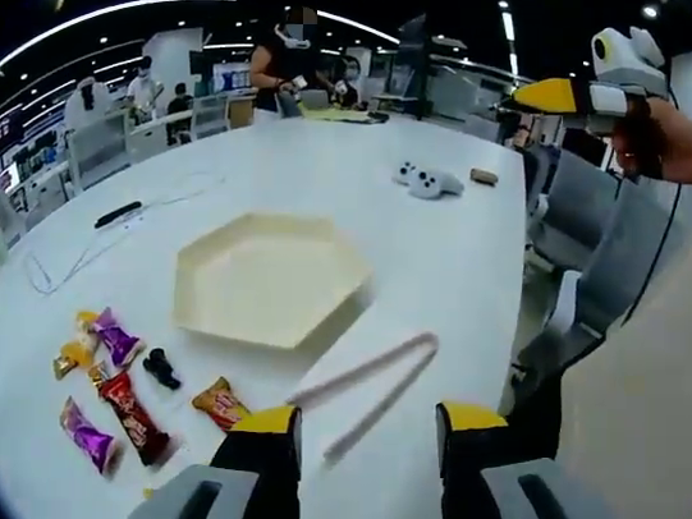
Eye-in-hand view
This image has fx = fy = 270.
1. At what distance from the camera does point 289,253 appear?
From the viewpoint of this photo, point 289,253 is 32.8 cm away.
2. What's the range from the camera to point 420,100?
The estimated depth of point 420,100 from the camera is 172.6 cm.
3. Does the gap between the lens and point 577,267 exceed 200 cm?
nope
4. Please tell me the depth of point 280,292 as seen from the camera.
The camera sees point 280,292 at a depth of 27.7 cm.
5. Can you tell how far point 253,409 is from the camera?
Relative to the camera, point 253,409 sits at a depth of 17.8 cm.
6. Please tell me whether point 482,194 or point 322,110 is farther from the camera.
Comparing point 482,194 with point 322,110, the object at greater depth is point 322,110.
